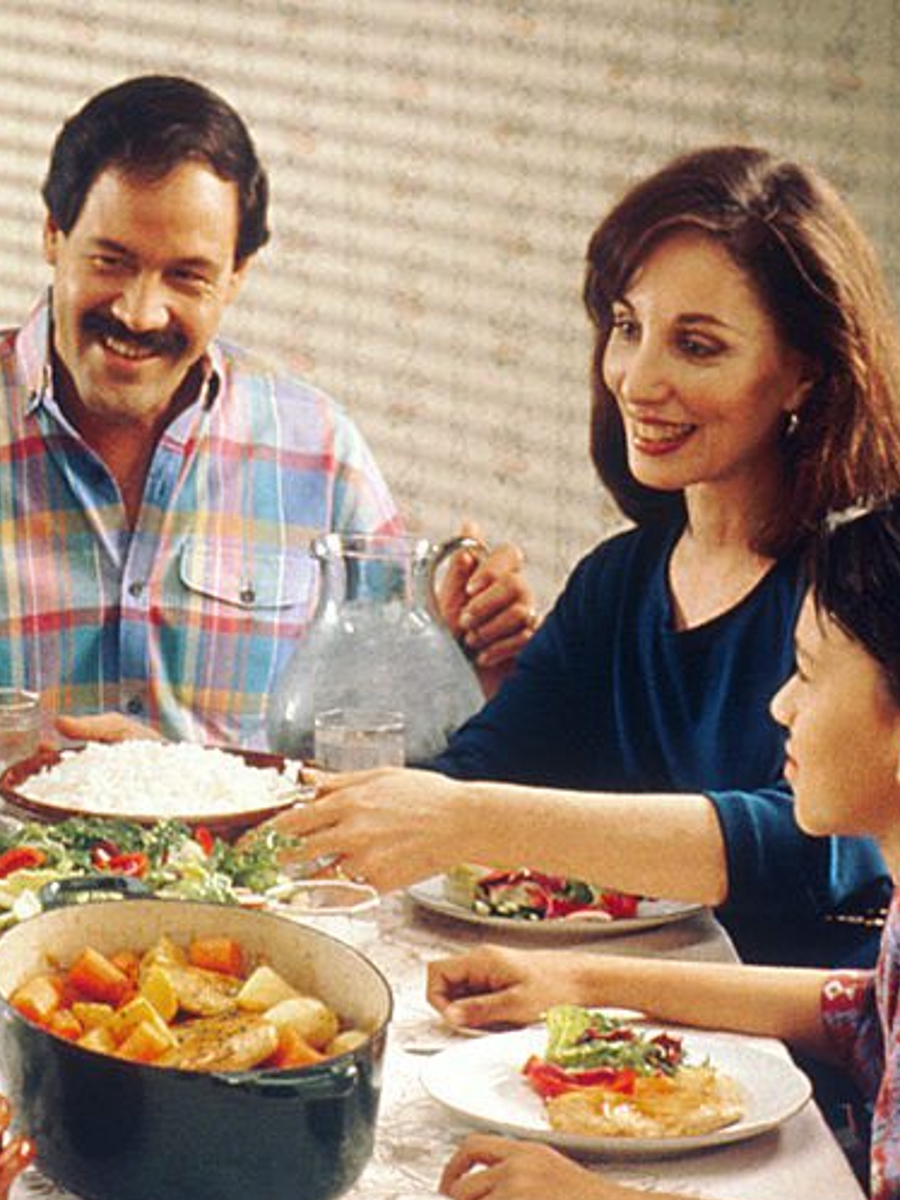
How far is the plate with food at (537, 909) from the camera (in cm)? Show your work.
Opposite edges: (406, 890), (704, 916)
Actual size ≈ 24.6 cm
Apparent size = √((704 - 406)² + (916 - 890)²) = 299 px
Focal length ≈ 2340 px
Distance from the camera = focal length × actual size / apparent size = 2340 × 24.6 / 299 = 192.5 cm
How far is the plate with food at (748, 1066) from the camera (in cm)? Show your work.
Opposite edges: (437, 1051), (790, 1119)
Actual size ≈ 23.0 cm
Apparent size = √((790 - 437)² + (1119 - 1051)²) = 359 px
Distance from the camera = focal length × actual size / apparent size = 2340 × 23.0 / 359 = 149.9 cm
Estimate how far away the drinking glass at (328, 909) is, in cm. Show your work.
Opposite edges: (276, 892), (379, 939)
Actual size ≈ 8.3 cm
Apparent size = √((379 - 276)² + (939 - 892)²) = 113 px
Distance from the camera = focal length × actual size / apparent size = 2340 × 8.3 / 113 = 171.9 cm
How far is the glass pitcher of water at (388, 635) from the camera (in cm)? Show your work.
Opposite edges: (396, 538), (396, 764)
Actual size ≈ 21.8 cm
Apparent size = 764 - 538 = 226 px
Distance from the camera = focal length × actual size / apparent size = 2340 × 21.8 / 226 = 225.7 cm
